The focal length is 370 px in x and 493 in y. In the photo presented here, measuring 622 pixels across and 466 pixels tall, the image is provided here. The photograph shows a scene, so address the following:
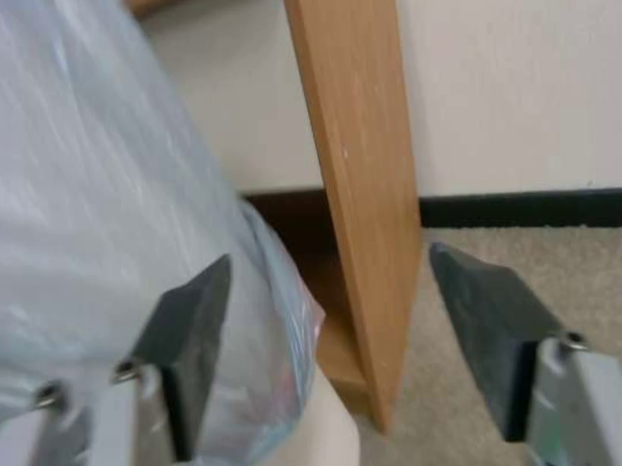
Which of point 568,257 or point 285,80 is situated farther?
point 568,257

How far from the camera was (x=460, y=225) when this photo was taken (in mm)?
726

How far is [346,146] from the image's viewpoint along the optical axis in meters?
0.362

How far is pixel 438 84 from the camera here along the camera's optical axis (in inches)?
24.68

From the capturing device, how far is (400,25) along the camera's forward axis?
0.603 metres

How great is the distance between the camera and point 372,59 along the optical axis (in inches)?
17.36

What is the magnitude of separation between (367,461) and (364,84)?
353mm

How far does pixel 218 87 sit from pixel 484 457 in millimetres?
438

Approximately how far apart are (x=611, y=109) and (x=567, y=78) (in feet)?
0.245

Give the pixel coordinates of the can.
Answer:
(311, 455)

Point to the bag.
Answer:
(68, 204)

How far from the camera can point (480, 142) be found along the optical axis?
2.123ft

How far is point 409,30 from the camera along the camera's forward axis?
1.980ft

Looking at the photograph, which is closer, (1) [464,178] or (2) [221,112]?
(2) [221,112]

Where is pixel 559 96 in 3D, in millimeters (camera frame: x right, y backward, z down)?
(384, -576, -158)

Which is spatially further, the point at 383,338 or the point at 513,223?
the point at 513,223

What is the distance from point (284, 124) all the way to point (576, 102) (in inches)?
19.51

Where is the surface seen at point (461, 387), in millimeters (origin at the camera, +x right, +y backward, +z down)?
(209, -515, 161)

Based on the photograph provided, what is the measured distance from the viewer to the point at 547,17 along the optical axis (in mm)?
537
